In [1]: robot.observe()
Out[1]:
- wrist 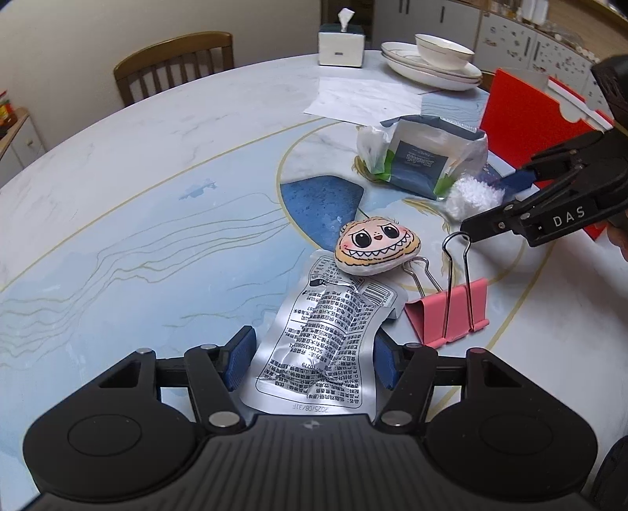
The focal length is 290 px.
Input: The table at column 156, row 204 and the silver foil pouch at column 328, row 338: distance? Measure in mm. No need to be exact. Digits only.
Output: 201
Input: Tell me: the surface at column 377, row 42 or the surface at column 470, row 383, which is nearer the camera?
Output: surface at column 470, row 383
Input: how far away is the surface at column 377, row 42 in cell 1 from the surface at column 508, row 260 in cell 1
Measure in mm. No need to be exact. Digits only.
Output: 2729
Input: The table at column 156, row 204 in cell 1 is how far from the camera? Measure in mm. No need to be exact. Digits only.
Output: 241
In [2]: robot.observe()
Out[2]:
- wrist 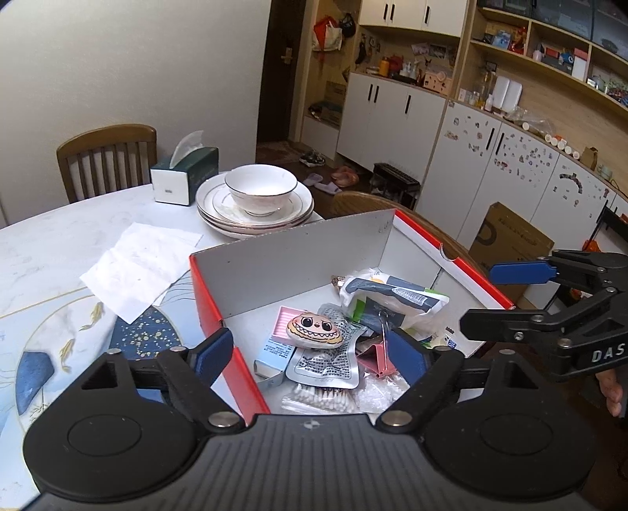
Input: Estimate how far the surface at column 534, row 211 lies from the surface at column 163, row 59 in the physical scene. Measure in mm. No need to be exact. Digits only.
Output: 2004
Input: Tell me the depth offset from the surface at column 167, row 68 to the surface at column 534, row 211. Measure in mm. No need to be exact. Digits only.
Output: 434
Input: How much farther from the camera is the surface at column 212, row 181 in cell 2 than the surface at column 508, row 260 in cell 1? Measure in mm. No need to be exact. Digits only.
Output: 301
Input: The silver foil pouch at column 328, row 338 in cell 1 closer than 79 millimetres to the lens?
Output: No.
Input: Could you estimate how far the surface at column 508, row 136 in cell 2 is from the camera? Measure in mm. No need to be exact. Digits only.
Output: 1327
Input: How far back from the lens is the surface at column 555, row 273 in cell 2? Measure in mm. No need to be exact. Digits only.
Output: 165
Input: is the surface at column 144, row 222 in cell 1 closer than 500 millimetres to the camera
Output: Yes.
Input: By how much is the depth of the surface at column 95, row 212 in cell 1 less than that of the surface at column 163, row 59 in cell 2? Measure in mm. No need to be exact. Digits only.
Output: 614
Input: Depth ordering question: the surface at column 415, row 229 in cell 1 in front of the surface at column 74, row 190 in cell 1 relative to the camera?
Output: Yes.
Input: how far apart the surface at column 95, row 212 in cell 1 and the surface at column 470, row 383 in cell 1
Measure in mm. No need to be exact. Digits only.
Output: 328
